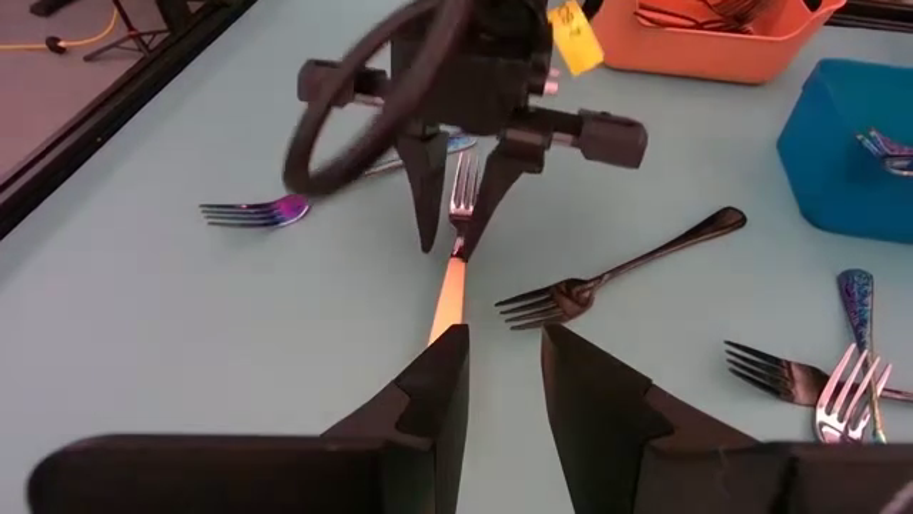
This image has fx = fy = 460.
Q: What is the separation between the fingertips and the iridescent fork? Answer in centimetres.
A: The gap is 25.2 centimeters.
